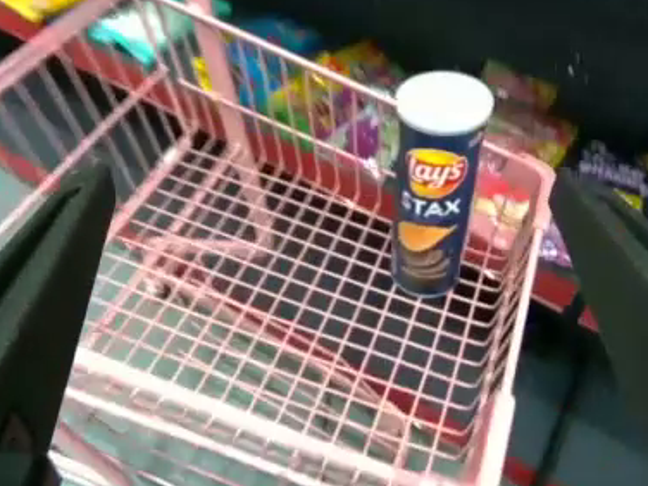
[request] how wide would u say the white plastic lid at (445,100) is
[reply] 6.7cm.
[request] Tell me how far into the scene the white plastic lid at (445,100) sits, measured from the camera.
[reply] 40.2cm.
